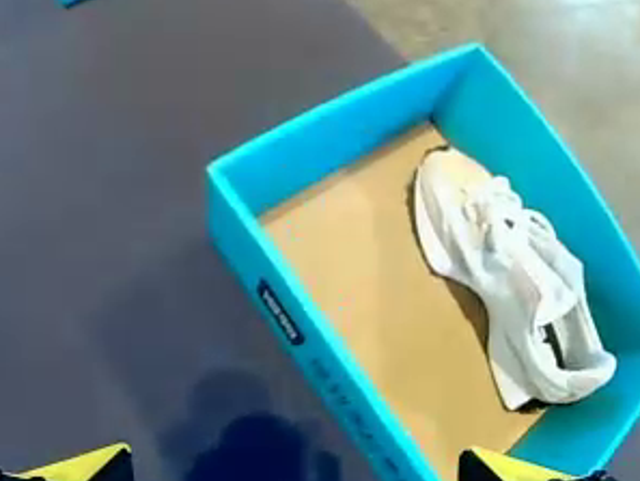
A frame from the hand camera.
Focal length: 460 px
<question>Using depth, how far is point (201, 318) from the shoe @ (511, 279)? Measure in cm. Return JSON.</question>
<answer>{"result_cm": 28.1}</answer>
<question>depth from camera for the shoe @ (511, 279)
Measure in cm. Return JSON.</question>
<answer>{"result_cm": 37.2}</answer>
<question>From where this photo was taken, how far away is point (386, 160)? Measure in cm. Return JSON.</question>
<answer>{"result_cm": 49.3}</answer>
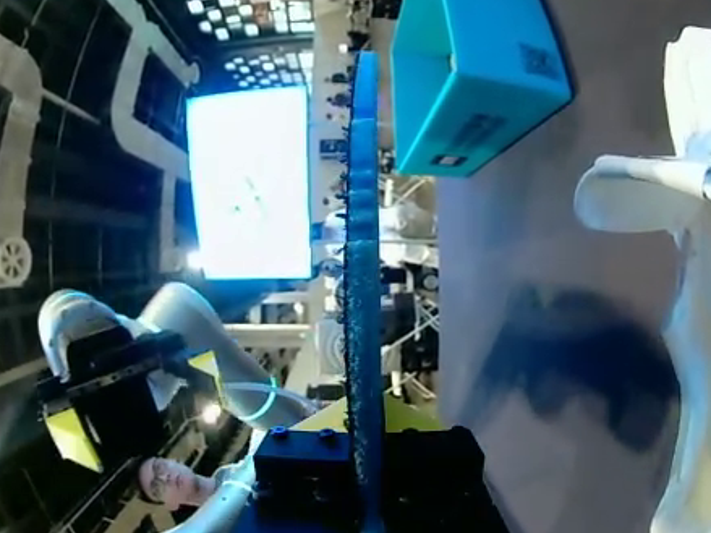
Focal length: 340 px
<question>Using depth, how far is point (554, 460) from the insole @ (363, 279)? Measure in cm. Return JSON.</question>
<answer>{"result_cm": 43.1}</answer>
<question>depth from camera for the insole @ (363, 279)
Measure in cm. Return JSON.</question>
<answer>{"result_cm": 5.7}</answer>
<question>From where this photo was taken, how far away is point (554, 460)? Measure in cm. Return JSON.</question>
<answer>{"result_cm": 32.0}</answer>
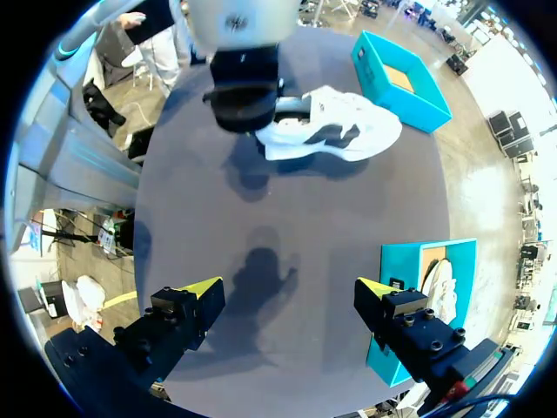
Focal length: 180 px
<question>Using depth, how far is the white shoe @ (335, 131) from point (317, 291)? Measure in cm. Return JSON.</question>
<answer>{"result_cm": 33.4}</answer>
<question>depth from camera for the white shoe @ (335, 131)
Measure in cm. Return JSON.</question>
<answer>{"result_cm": 27.4}</answer>
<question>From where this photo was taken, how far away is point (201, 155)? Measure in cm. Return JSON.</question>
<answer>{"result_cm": 39.6}</answer>
